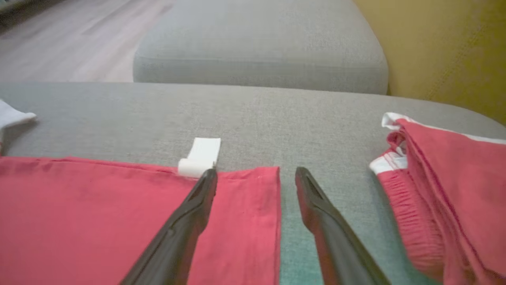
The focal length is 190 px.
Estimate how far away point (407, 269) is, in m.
0.123
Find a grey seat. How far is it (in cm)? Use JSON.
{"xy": [287, 44], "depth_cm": 36.9}
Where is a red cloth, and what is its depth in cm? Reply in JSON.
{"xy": [440, 169], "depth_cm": 11.2}
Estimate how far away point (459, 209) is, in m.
0.097
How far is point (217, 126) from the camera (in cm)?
20.2
